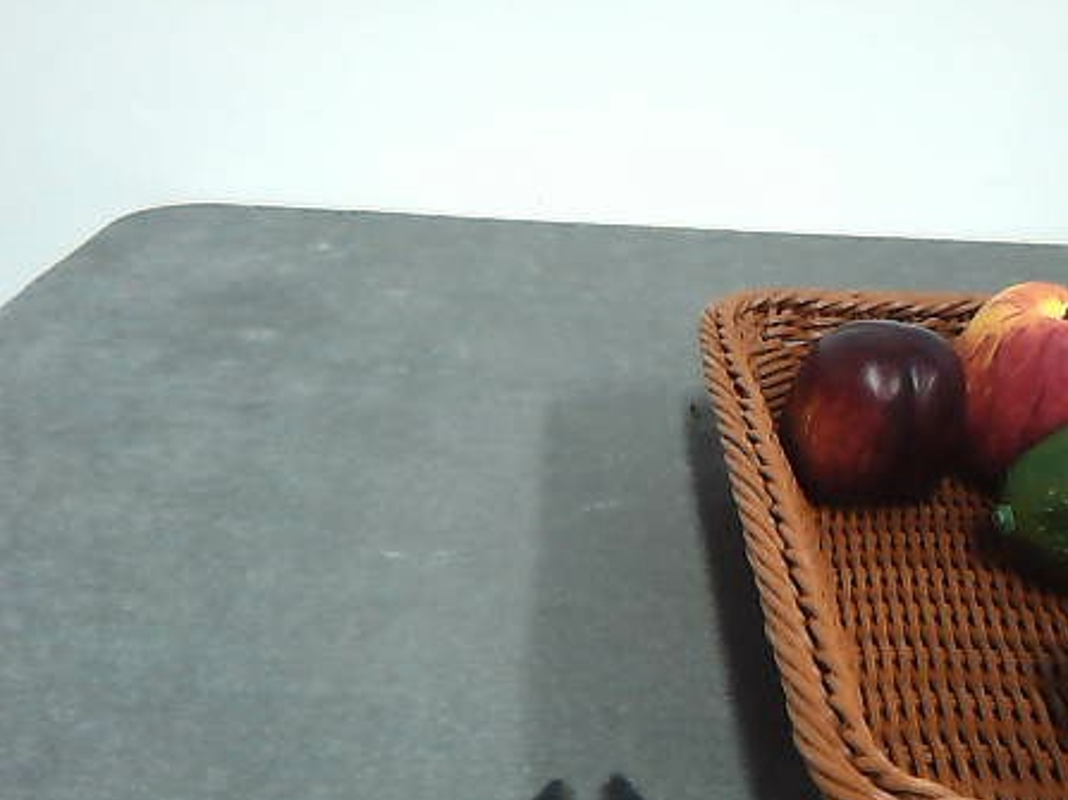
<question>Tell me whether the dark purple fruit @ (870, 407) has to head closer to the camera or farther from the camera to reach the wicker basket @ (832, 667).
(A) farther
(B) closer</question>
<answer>B</answer>
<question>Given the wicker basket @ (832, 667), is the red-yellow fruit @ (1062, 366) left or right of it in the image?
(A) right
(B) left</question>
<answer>A</answer>
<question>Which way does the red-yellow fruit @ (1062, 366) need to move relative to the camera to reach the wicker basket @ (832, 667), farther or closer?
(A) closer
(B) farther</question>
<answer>A</answer>
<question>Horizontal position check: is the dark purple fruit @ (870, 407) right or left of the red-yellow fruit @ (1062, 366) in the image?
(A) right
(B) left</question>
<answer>B</answer>
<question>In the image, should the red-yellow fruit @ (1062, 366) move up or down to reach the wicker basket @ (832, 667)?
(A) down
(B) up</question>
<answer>A</answer>
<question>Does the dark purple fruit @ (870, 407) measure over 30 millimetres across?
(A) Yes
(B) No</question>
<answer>A</answer>
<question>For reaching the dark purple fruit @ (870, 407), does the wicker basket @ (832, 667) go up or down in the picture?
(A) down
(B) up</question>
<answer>B</answer>
